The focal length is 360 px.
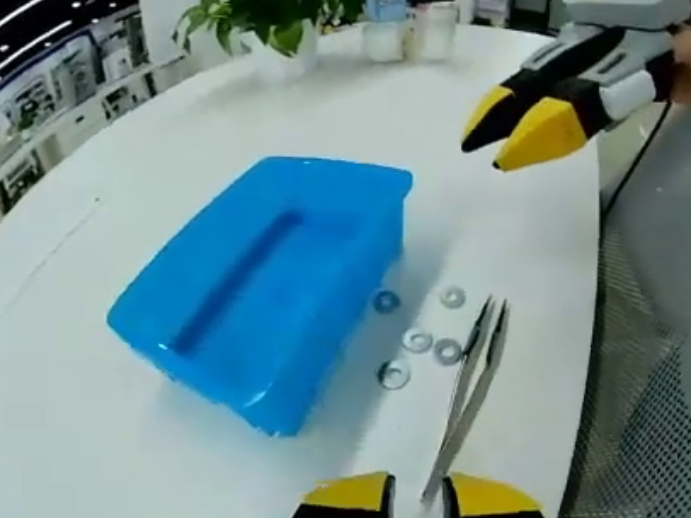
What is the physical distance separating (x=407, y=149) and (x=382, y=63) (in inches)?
17.23

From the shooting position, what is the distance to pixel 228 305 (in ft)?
0.743

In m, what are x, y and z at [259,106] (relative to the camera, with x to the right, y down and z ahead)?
(-0.154, -0.256, 0.557)

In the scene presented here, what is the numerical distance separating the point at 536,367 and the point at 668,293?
115 mm

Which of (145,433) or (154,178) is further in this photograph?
(154,178)

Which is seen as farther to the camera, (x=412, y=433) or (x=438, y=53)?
(x=438, y=53)

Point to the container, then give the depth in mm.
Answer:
(269, 285), 234 mm

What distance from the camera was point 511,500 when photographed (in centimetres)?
6.9

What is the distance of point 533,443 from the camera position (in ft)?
0.440

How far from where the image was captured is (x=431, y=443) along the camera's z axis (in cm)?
14.6

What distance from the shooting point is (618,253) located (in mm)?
221

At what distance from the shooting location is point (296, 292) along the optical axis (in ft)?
0.741

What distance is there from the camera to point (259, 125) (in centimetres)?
48.3

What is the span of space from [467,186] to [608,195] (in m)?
0.142

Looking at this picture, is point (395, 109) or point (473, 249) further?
point (395, 109)

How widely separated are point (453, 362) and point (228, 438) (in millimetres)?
127

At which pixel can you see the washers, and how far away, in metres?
[419, 341], 0.189 metres

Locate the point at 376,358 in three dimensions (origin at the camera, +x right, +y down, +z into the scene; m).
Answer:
(0.016, 0.053, 0.186)

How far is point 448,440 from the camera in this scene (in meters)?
0.145
